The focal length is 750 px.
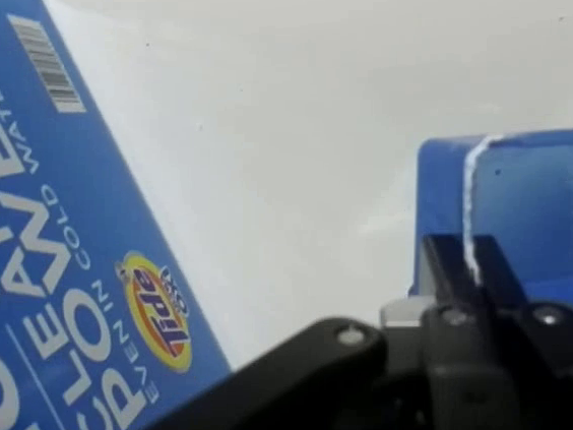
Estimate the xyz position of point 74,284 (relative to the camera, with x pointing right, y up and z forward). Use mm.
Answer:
(-64, -21, 231)

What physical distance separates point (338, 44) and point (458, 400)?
0.23 meters

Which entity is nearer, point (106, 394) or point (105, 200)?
point (106, 394)

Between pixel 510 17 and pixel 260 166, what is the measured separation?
4.69 inches

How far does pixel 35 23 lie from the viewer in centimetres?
29.9

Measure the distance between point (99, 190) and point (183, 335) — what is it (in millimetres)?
64

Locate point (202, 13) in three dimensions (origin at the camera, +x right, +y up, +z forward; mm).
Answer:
(-35, 84, 312)

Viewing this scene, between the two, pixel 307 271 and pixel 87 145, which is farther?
pixel 307 271

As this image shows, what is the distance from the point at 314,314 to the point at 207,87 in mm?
107

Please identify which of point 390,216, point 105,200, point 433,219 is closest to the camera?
point 433,219

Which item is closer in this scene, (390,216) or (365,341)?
(365,341)

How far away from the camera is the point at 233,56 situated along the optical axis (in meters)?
0.31

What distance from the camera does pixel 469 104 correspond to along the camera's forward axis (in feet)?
0.99

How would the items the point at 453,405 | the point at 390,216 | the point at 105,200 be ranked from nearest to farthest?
the point at 453,405
the point at 105,200
the point at 390,216

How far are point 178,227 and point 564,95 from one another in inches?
6.71

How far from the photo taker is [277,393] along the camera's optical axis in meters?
0.11

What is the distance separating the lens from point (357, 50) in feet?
1.00

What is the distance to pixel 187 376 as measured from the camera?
27.8 centimetres

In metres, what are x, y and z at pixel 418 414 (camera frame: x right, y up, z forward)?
(0.022, -0.033, 0.124)

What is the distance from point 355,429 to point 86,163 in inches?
7.41

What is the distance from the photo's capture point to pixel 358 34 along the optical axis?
0.30 metres

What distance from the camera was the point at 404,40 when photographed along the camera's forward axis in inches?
11.85

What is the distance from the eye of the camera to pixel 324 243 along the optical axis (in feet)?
1.05
